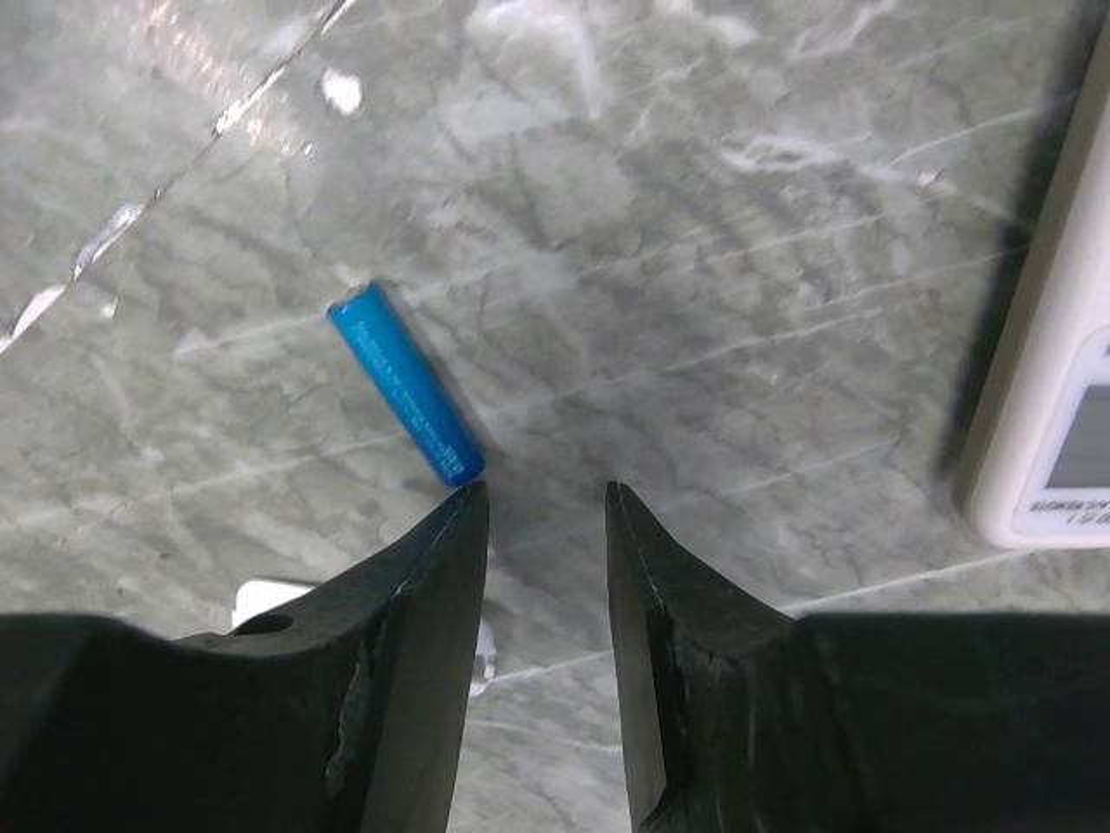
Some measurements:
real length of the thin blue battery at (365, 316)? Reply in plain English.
Around 45 millimetres, longest side.
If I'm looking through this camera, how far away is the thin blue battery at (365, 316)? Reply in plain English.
Roughly 128 millimetres.
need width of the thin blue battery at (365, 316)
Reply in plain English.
11 millimetres or so.
